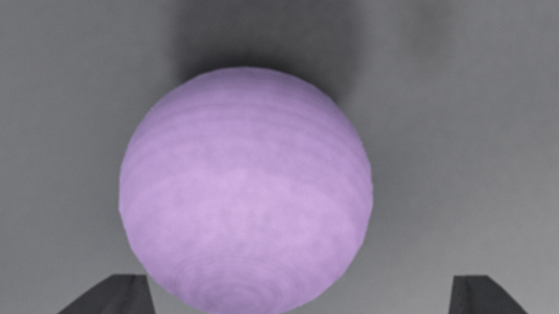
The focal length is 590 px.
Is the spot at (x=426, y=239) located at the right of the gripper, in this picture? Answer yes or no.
Yes
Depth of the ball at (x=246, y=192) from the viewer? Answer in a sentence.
From the lens, the ball at (x=246, y=192) is about 0.107m away.
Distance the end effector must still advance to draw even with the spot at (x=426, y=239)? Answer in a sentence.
The remaining forward travel before the fingers are even with the spot at (x=426, y=239) is 0.056m.
